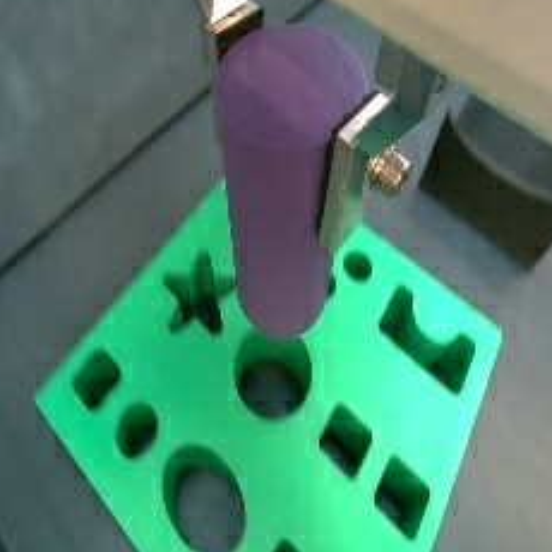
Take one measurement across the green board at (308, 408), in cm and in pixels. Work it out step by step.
Physical size: about 24.7 cm
Edges: (88, 335), (461, 459)
Apparent size = sqrt((461 - 88)^2 + (459 - 335)^2) = 393 px
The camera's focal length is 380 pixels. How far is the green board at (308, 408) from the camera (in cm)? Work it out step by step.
Depth = focal length * physical size / apparent size = 380 * 24.7 / 393 = 23.9 cm
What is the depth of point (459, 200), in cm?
35.8
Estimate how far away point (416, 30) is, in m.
0.062
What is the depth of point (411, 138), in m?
0.418
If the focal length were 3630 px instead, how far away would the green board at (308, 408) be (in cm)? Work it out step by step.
Depth = focal length * physical size / apparent size = 3630 * 24.7 / 393 = 228.1 cm
